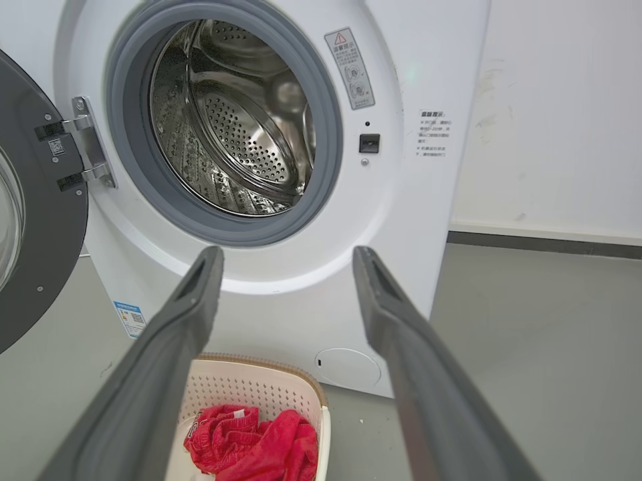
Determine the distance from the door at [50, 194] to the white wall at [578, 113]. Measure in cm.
~109.3 cm

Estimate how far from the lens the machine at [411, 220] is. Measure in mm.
~409 mm

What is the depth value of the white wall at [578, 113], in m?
~0.831 m

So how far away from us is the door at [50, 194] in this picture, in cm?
~41.6 cm

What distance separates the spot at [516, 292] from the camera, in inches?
~35.1 in

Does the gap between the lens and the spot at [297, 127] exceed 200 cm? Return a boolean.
false

